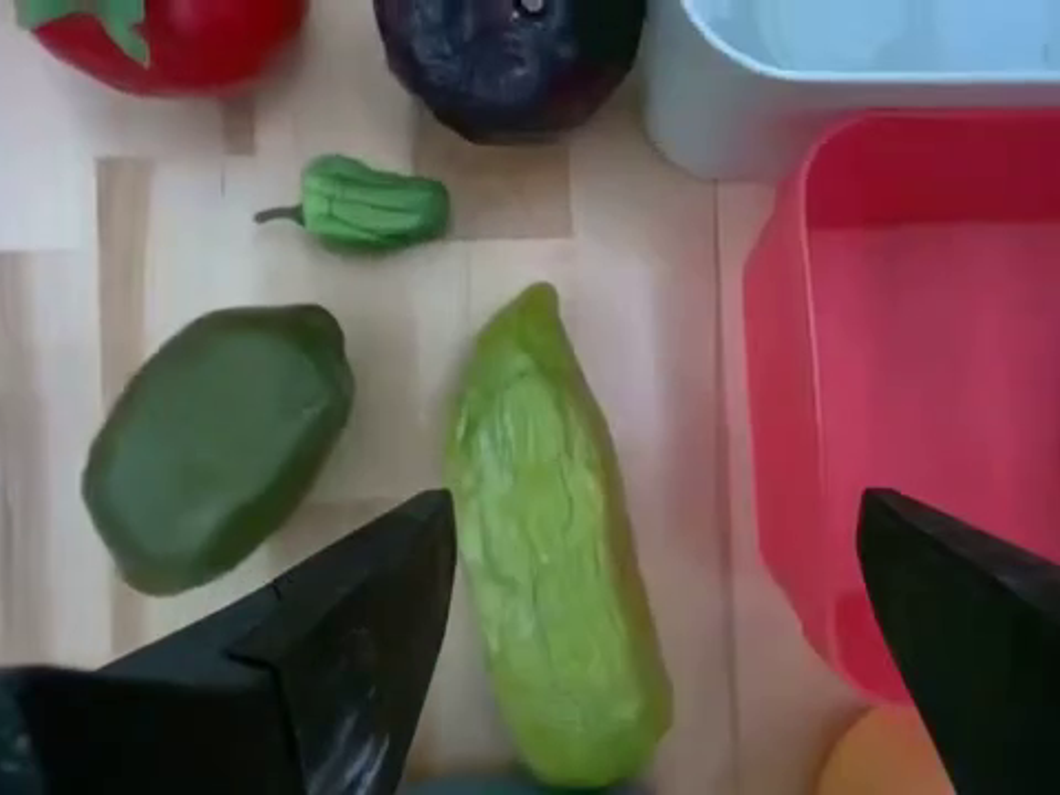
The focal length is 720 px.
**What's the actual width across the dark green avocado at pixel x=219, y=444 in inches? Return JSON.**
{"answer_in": 1.9}

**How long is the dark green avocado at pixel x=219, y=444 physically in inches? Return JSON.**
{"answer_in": 2.8}

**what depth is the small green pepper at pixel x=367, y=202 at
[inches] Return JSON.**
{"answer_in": 7.4}

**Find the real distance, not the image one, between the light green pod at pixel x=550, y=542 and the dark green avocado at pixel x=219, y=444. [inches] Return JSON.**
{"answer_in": 3.0}

